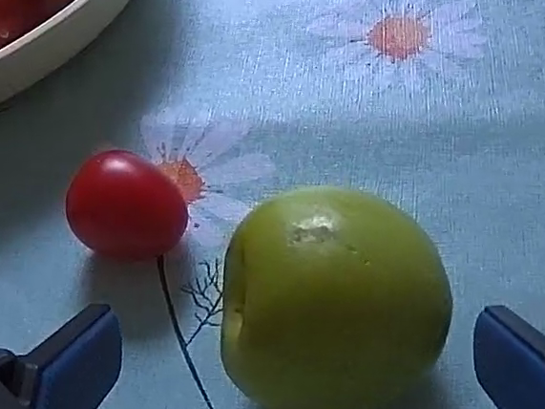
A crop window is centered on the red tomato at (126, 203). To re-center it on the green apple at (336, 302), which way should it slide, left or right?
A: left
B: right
B
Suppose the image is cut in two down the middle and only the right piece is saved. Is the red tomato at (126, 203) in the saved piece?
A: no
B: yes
A
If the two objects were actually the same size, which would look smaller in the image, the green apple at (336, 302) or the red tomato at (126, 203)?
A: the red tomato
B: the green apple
A
